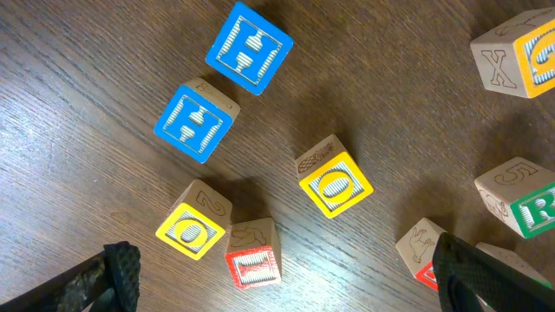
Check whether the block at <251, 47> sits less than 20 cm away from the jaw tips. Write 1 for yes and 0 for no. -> 1
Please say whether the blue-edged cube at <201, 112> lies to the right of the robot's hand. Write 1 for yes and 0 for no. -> 0
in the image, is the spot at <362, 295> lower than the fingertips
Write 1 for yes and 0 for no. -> 1.
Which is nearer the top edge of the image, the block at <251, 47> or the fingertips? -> The block at <251, 47> is nearer the top of the image than the fingertips.
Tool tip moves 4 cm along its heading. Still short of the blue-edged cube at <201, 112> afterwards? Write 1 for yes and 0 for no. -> 1
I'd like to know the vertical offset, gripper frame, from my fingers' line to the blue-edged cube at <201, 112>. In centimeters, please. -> 3.2 cm up relative to the gripper axis.
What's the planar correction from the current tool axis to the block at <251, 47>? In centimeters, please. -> The gripper should go 1.1 cm left and 6.1 cm up.
